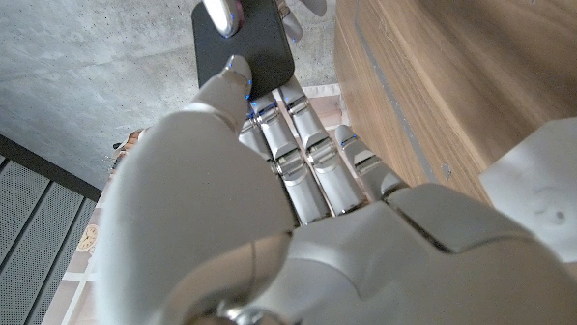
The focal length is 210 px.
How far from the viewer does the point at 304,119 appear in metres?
0.138

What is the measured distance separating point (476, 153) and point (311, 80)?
2.498 feet

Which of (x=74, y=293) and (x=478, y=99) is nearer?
(x=478, y=99)

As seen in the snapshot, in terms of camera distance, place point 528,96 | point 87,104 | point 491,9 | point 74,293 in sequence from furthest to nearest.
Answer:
point 87,104, point 74,293, point 491,9, point 528,96

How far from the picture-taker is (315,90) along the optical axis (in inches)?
31.48

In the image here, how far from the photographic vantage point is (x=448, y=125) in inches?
9.61

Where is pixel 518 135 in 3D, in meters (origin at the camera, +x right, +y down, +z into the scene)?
(0.180, -0.019, 0.168)

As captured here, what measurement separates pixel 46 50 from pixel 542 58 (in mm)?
1174

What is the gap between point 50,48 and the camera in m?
0.723

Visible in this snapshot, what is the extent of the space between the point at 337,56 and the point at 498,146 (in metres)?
0.642

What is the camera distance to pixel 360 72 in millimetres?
531

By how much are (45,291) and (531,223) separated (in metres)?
1.714

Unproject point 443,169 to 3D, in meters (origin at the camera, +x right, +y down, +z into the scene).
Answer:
(0.189, 0.008, 0.262)

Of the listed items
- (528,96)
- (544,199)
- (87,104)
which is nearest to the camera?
(544,199)

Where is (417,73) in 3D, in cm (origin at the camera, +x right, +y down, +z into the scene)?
(17.6, -11.2, 29.5)

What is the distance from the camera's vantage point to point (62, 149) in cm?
109.8

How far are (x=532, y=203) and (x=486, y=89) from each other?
121mm

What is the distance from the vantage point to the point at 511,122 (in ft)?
0.567

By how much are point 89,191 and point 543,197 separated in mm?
1831

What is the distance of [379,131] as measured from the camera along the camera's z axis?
1.486ft

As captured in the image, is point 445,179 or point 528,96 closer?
point 528,96

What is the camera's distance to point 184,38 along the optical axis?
732mm
